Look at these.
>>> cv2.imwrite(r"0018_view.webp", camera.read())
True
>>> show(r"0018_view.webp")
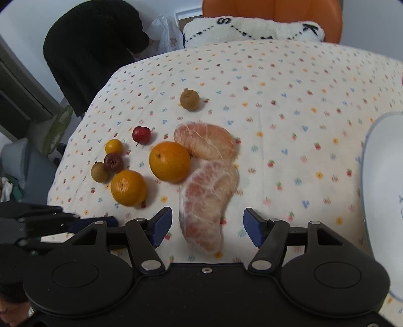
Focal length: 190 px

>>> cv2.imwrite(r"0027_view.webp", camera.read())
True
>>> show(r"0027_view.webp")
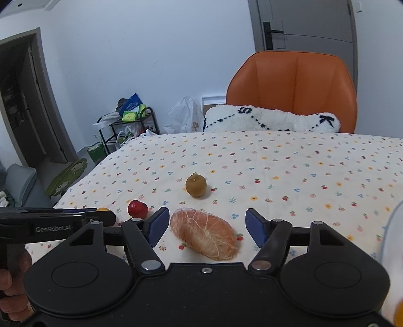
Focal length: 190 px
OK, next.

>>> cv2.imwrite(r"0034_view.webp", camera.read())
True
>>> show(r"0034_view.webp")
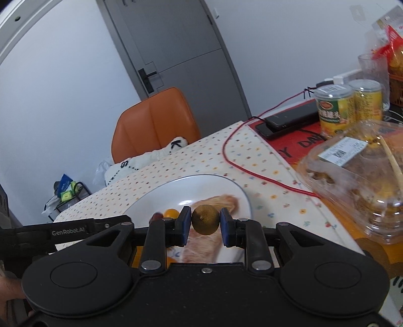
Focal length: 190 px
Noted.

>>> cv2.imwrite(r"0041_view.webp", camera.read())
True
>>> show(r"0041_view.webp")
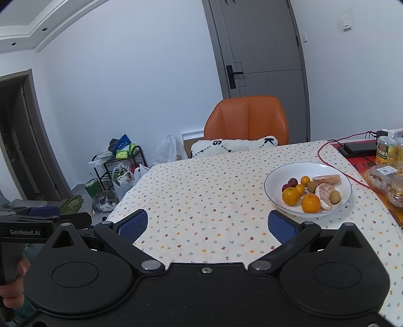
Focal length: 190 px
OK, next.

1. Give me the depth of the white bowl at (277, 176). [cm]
44.1 centimetres
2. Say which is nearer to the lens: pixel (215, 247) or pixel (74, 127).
pixel (215, 247)
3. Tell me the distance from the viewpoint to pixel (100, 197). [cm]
180.5 centimetres
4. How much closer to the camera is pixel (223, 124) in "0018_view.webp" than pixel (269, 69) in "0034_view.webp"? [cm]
81.0 centimetres
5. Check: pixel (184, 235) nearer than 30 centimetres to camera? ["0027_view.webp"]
yes
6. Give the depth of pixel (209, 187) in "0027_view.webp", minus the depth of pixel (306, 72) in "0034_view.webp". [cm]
-47.3 centimetres
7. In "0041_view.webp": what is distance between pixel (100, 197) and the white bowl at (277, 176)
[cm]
193.6 centimetres
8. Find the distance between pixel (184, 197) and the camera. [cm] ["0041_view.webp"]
49.7 centimetres
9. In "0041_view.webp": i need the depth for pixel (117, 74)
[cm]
168.8 centimetres
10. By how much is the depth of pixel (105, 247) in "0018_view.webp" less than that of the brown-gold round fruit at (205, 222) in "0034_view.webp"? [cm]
6.2 centimetres
